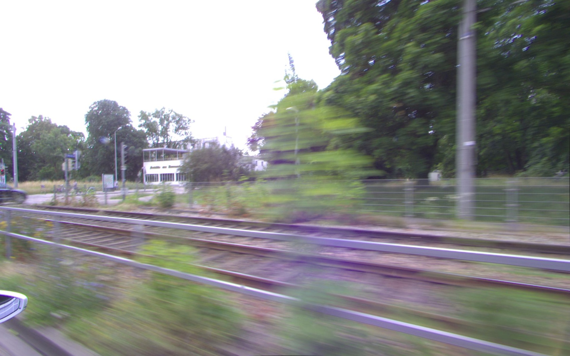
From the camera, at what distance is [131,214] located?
13.7 metres

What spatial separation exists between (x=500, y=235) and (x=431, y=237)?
2204 millimetres

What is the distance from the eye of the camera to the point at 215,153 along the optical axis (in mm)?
21421

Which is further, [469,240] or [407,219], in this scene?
[407,219]

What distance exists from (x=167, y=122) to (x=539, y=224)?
75166 millimetres

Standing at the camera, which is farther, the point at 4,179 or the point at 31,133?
the point at 31,133

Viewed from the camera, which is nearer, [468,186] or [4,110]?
[468,186]

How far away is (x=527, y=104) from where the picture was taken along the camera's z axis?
692 inches

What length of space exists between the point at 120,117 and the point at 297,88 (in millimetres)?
68876

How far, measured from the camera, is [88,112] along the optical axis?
197ft

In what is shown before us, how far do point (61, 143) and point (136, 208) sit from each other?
72.1 metres

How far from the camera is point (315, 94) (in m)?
1.98

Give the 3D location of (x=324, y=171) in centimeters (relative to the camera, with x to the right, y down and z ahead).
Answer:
(28, -8, 212)

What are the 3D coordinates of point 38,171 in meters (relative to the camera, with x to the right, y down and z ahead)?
(-61.61, -2.75, 72.69)

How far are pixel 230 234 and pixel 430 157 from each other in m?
13.4

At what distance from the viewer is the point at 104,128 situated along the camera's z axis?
59.7 metres

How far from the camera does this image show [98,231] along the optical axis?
9.36 meters

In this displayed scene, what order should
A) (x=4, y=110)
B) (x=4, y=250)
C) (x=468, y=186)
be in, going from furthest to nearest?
(x=4, y=110) > (x=468, y=186) > (x=4, y=250)

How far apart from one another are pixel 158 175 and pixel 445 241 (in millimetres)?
58845

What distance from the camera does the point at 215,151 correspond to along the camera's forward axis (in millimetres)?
23852

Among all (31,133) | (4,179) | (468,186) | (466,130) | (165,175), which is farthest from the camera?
(31,133)

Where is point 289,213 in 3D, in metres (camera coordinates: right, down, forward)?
(0.14, 1.03, 10.42)

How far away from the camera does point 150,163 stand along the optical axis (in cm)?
5915
